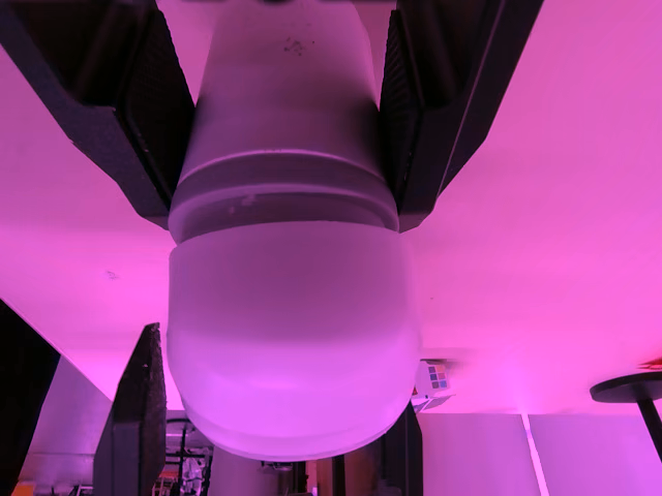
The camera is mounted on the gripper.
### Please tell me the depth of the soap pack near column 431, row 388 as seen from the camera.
37.4 centimeters

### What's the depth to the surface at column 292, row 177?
6.2 centimeters

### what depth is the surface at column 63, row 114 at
5.9 centimeters

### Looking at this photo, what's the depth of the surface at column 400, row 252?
6.5 centimeters

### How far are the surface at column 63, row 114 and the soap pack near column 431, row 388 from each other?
37.5 centimeters

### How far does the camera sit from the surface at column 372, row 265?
6.1 centimeters

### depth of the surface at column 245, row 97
7.0 centimeters

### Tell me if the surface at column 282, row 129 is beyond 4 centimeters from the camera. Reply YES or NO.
YES

